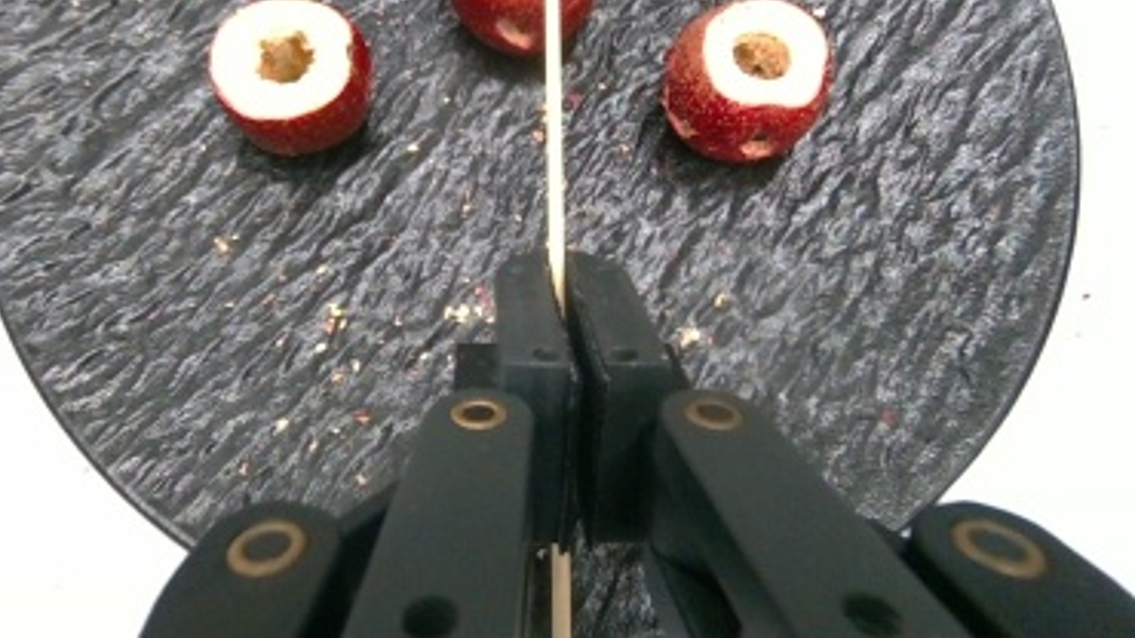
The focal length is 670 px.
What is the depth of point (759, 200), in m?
0.134
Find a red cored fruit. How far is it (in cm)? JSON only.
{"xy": [750, 59], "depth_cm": 12.6}
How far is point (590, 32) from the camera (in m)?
0.145
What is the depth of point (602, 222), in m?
0.133
